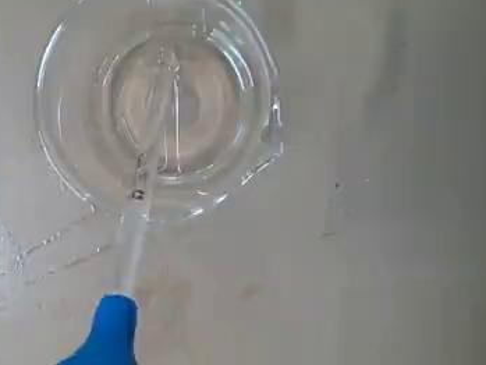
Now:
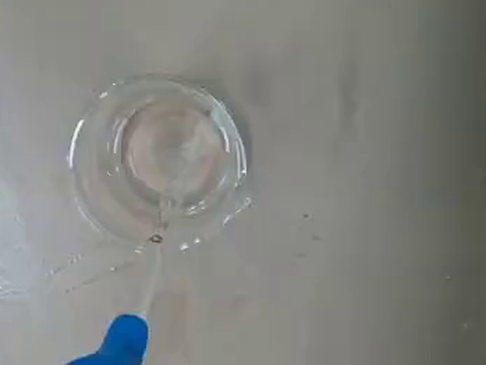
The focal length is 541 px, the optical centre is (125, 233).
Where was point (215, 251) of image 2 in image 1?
[225, 227]
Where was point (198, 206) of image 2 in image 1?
[207, 170]
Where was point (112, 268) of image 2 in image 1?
[99, 248]
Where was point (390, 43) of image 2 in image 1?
out of view
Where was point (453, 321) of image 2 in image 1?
out of view
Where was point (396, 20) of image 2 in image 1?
out of view
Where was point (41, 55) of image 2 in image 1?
out of view
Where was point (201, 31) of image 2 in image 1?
out of view
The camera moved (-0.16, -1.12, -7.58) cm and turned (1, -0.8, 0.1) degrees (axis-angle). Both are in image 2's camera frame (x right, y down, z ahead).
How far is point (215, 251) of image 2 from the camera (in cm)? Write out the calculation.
Same point in image 1: (225, 227)
Lens distortion: small
With the camera's turn undone = (225, 227) rotated by (-1, 0.8, -0.1) degrees = (233, 236)
Parallax in x = 233 - 215 = 18 px
Pixels from centre = 233 - 125 = 108 px
Depth = (focal length * move right - pixels from centre * move ahead) / parallax = (541 * (-0.16) - 108 * (-7.58)) / 18 = (-86.56 - (-818.64)) / 18 = 732.08 / 18 = 40.7 cm
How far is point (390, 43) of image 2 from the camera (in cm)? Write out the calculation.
Same point in image 1: out of view, so can't triangulate
Depth ~ 35.4 cm
